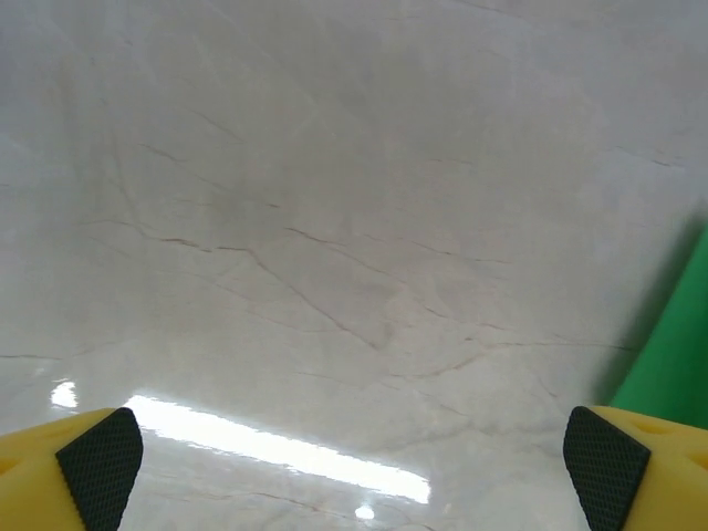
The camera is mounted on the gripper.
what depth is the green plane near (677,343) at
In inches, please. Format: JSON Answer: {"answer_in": 7.3}
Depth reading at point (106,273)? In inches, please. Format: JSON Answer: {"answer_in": 5.6}
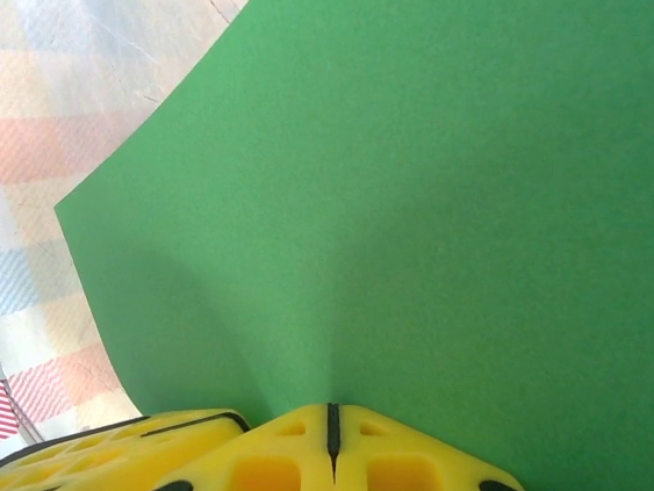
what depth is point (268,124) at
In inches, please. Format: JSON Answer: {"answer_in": 3.4}
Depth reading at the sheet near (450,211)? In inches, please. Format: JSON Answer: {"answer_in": 2.6}
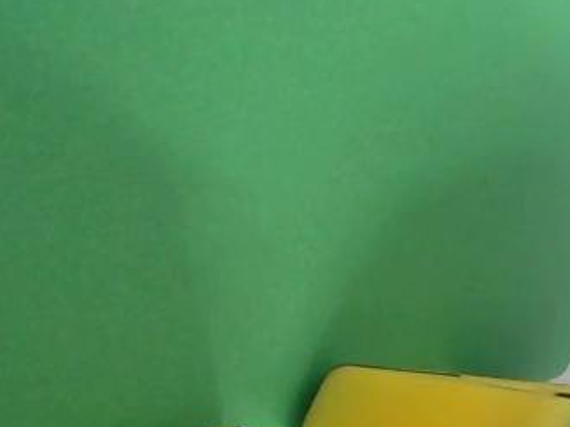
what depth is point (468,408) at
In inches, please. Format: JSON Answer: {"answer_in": 3.8}
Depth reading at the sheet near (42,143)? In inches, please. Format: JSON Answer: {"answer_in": 3.2}
